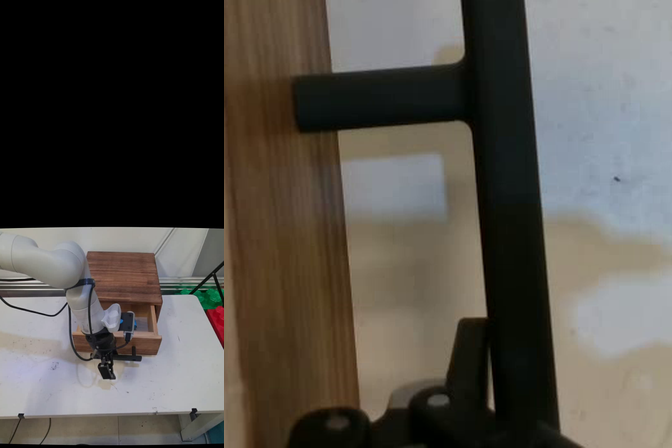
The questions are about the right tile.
nearer item, the black handle near (505, 192) vs the point at (587, 439) - the black handle near (505, 192)
the point at (540, 299) camera distance - 7 in
spatial distance the black handle near (505, 192) to the point at (420, 366) - 4 in
the point at (547, 49) depth (from camera) - 10 in
lens-to-point at (420, 366) distance - 10 in
depth reading for the point at (451, 242) - 10 in
estimated depth of the point at (597, 320) - 10 in
the point at (620, 389) camera depth - 10 in
